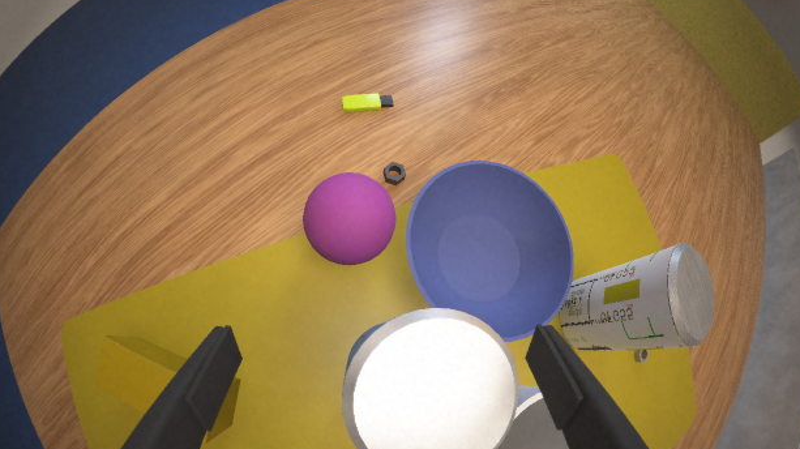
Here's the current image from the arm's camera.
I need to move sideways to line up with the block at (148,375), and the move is 5.9 inches to the left.
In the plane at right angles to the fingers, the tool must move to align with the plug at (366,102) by 0.6 inches to the left and 3.2 inches up.
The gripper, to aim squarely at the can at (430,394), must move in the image down.
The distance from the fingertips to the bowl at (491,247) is 6.6 inches.
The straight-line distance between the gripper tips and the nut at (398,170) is 7.1 inches.
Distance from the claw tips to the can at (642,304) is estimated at 6.4 inches.
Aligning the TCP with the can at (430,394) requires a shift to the right.
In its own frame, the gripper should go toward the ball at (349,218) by 0.8 inches to the left and 0.5 inches up.
